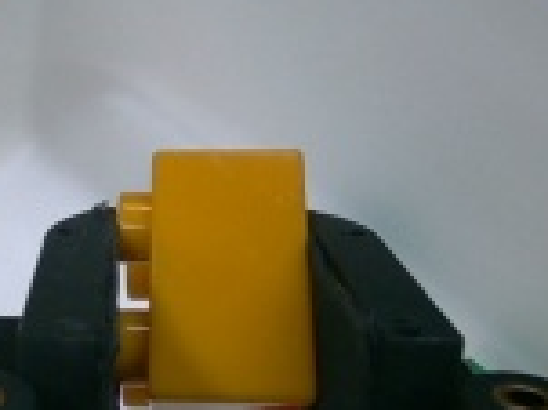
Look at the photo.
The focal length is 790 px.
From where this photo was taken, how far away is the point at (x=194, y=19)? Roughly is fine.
Approximately 29 cm.
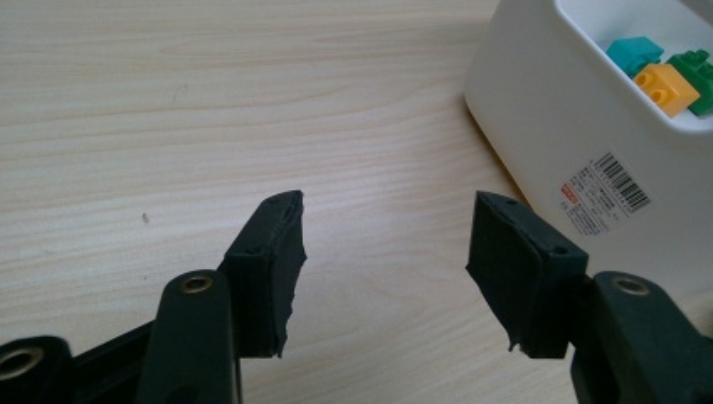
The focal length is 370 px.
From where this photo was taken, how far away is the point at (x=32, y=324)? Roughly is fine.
Approximately 14 cm.
